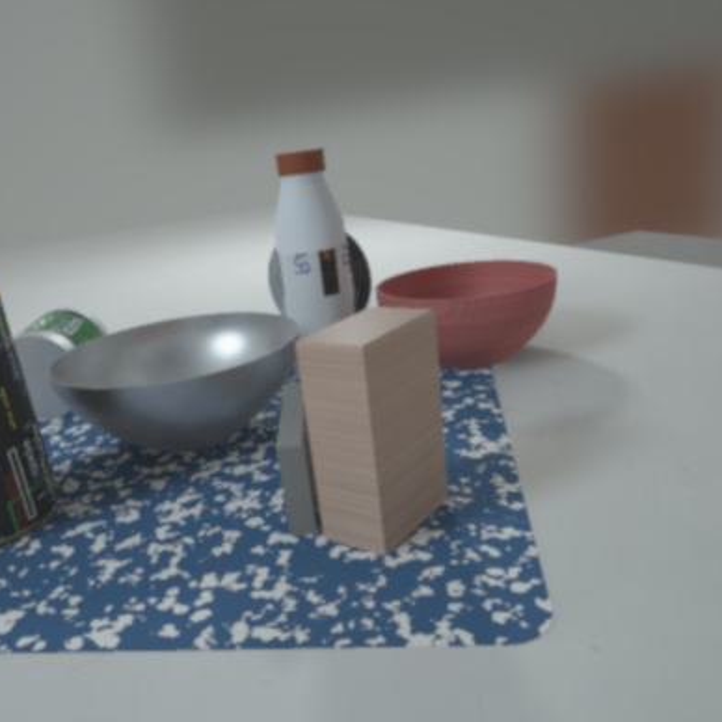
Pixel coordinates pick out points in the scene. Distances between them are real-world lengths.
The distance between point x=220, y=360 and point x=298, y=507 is 7.6 in.
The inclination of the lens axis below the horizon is 17 deg.
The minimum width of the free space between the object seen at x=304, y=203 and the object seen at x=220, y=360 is 1.0 in.
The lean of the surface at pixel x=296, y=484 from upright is 0 deg.
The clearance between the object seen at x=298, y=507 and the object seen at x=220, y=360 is 0.5 in.
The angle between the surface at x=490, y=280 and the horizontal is 79 deg.
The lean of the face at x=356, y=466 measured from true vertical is 0 deg.
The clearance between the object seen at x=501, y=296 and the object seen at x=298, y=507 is 4.4 in.
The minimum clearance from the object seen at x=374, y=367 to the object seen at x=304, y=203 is 6.3 in.
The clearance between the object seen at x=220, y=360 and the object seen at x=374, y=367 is 2.8 in.
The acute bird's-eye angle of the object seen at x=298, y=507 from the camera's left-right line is 87 deg.
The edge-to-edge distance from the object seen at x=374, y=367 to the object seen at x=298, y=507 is 0.2 in.
